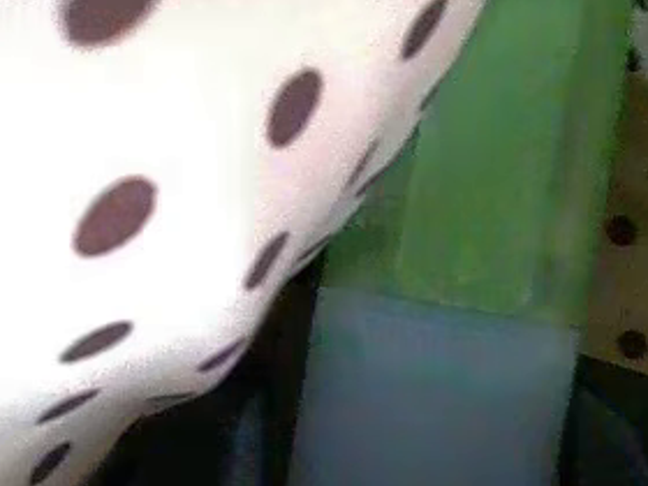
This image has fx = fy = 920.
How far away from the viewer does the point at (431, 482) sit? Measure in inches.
3.3 in
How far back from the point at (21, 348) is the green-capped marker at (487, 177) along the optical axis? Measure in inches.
0.9 in
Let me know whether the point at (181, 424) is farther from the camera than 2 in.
yes
